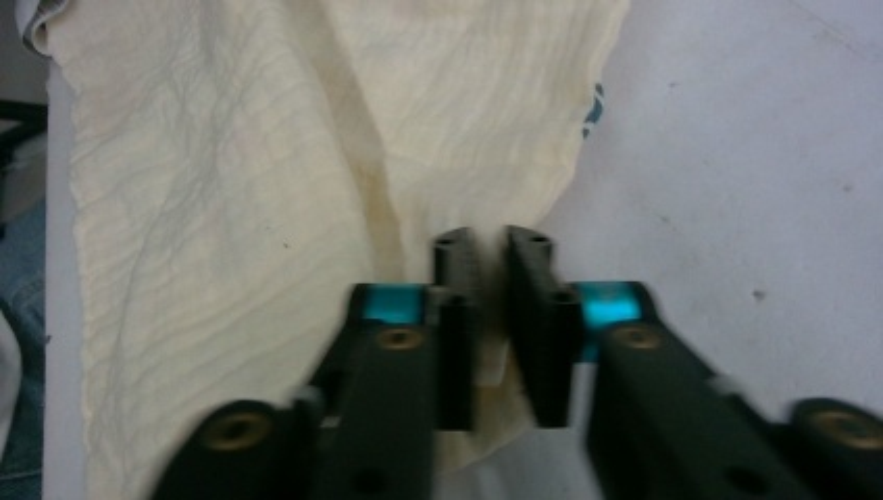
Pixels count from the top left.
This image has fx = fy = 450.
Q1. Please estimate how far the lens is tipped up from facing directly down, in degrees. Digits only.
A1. 28

